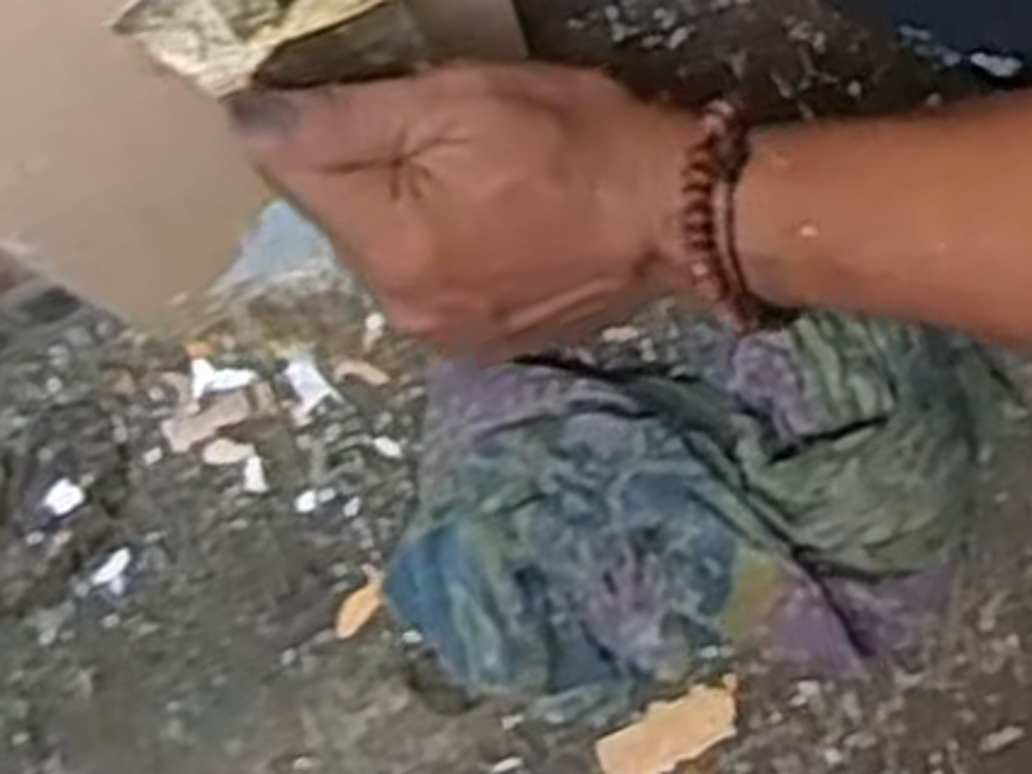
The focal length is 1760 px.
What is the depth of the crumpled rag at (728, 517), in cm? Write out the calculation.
Opposite edges: (384, 569), (982, 454)
Physical size ≈ 20.8 cm
Size in pixels = √((982 - 384)² + (569 - 454)²) = 609 px
Distance from the camera = focal length × physical size / size in pixels = 1760 × 20.8 / 609 = 60.1 cm
